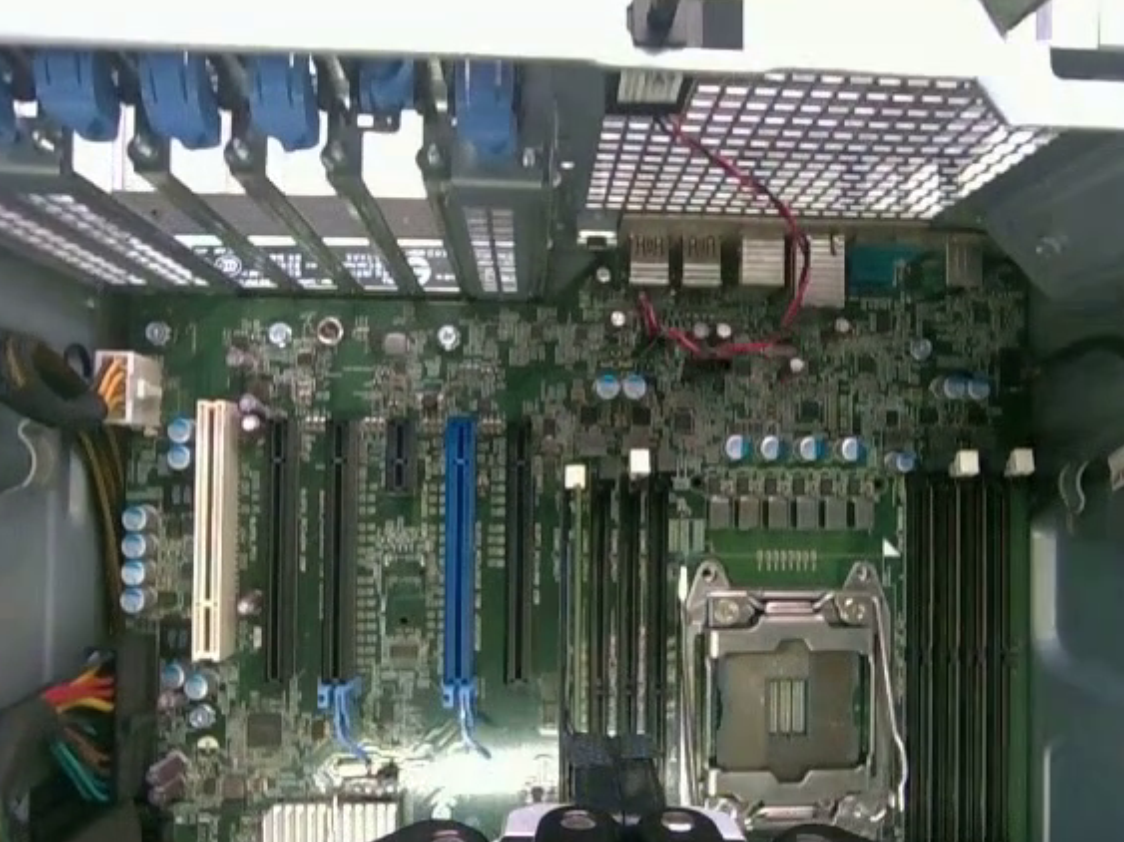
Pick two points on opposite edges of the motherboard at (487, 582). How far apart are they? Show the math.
True span ≈ 28.0 cm
Edges: (127, 610), (933, 548)
Span in the image = sqrt((933 - 127)^2 + (610 - 548)^2) = 808 px
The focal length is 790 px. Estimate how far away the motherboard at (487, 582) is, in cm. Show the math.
Depth = focal length * true span / span in the image = 790 * 28.0 / 808 = 27.4 cm
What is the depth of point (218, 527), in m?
0.258
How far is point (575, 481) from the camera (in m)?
0.259
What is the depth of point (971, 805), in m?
0.281
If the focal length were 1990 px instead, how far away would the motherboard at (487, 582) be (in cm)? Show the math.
Depth = focal length * true span / span in the image = 1990 * 28.0 / 808 = 69.0 cm
